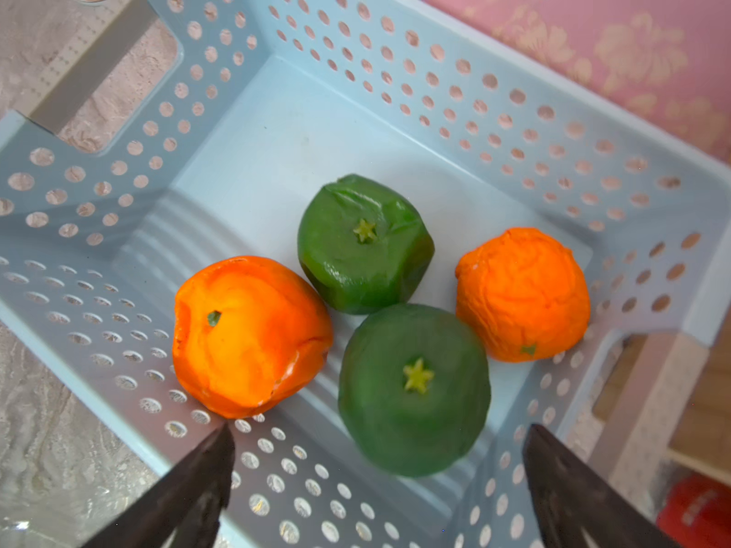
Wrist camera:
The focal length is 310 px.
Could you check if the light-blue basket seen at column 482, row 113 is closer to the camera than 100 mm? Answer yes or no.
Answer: no
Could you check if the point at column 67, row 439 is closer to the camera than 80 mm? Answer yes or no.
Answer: no
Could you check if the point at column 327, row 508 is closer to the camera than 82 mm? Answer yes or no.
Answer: no
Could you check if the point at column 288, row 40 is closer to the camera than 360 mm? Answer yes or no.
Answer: yes
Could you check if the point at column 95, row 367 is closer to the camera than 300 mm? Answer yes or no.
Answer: yes
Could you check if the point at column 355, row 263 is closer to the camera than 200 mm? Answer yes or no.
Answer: yes
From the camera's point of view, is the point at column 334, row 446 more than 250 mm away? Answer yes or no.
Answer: no
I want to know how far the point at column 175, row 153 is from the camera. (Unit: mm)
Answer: 218 mm
